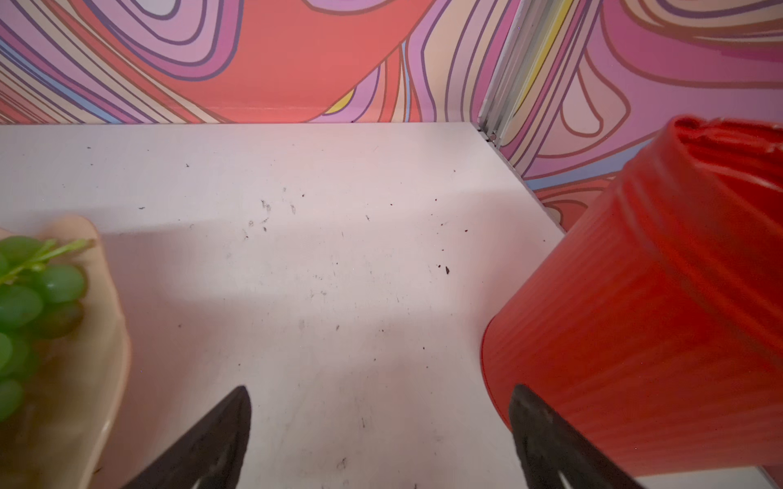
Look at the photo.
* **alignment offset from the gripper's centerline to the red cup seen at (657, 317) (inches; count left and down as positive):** (-4, -1)
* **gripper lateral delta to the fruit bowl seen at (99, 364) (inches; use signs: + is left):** 5
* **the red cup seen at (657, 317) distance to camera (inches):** 3
